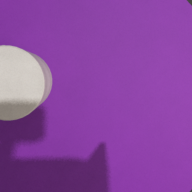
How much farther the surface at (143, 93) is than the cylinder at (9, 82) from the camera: 2.4 inches.
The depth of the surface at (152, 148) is 9.3 inches.
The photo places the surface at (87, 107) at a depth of 8.9 inches.
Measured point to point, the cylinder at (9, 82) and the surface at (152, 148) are 5.8 inches apart.
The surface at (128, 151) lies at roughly 9.2 inches from the camera.
